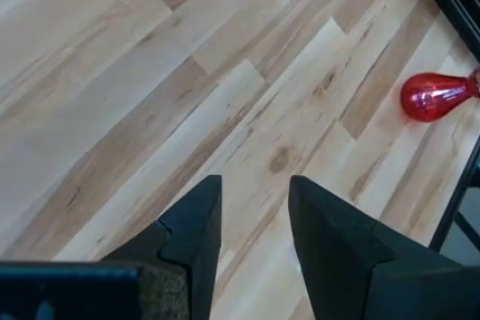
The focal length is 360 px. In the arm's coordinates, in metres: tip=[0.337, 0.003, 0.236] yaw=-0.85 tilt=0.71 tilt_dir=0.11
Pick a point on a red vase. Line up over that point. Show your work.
Red vase: at (443, 96)
Where the gripper would land: (121, 202)
Offset right in the picture ≈ 0.387 m
Offset up in the picture ≈ 0.133 m
Picture right, in the arm's axes = (cos(yaw), sin(yaw)) = (cos(-0.85), sin(-0.85)) = (0.660, -0.751)
Picture up, in the arm's axes = (-sin(yaw), cos(yaw)) = (0.751, 0.660)
Move = offset right × picture right + offset up × picture up = 0.387 × (0.660, -0.751) + 0.133 × (0.751, 0.660) = (0.355, -0.203) m
Target = tip + move = (0.337, 0.003) + (0.355, -0.203) = (0.692, -0.200) m
Length of the move = √(0.355² + (-0.203)²) = 0.409 m
Lined up before moving (within 0.02 m)? 0.409 ≥ 0.02, so no
